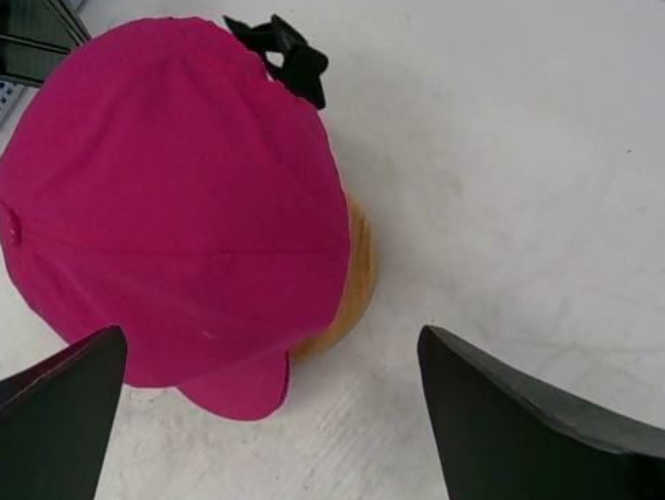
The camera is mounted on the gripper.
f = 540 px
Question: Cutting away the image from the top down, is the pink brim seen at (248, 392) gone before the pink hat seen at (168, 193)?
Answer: no

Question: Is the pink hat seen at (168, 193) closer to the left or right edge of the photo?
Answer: left

